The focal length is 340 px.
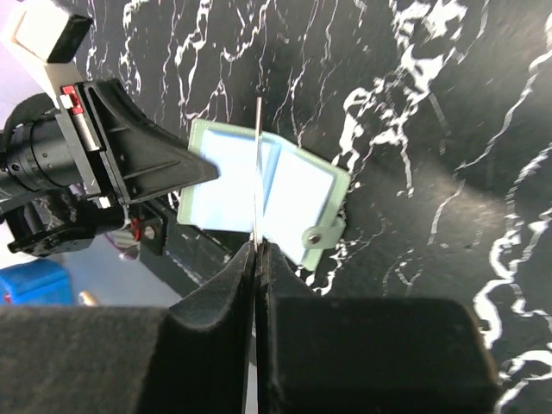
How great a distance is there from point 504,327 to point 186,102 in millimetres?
360

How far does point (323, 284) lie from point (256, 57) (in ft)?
0.720

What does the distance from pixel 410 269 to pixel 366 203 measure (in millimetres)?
62

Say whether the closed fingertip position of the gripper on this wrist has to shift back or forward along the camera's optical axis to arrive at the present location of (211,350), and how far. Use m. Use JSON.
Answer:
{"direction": "back", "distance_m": 0.099}

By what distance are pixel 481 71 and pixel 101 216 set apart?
0.457m

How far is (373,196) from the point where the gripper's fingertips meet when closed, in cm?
15.1

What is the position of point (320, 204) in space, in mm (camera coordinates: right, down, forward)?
(37, -5, 287)

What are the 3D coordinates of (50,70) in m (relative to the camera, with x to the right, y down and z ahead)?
(-0.168, -0.104, 0.249)

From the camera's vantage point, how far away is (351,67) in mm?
256

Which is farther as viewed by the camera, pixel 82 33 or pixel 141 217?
pixel 141 217

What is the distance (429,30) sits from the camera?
219 millimetres

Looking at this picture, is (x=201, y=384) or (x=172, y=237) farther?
(x=172, y=237)

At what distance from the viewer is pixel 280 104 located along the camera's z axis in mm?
303

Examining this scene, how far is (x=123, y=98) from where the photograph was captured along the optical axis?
0.933 feet

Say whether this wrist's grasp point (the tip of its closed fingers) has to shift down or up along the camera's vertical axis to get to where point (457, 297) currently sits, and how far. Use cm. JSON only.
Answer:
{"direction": "down", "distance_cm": 4.9}

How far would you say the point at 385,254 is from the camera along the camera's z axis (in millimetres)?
278

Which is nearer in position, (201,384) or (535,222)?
(201,384)

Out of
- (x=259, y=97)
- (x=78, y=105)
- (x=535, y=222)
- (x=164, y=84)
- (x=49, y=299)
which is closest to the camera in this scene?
(x=535, y=222)

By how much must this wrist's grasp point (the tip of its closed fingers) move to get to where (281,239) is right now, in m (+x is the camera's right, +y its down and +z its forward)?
(0.013, 0.011, 0.172)

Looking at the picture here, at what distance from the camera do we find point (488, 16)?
0.199m

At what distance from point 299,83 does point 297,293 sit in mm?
238

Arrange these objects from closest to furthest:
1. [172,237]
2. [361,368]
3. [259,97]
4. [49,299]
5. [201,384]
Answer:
[361,368], [201,384], [259,97], [172,237], [49,299]

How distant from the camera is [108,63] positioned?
456 millimetres

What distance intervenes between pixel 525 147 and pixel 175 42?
1.116 ft

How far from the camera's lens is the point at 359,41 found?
24.8cm

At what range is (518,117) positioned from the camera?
20.2 centimetres

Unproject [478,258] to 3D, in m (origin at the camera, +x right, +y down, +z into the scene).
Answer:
(0.141, 0.034, 0.235)
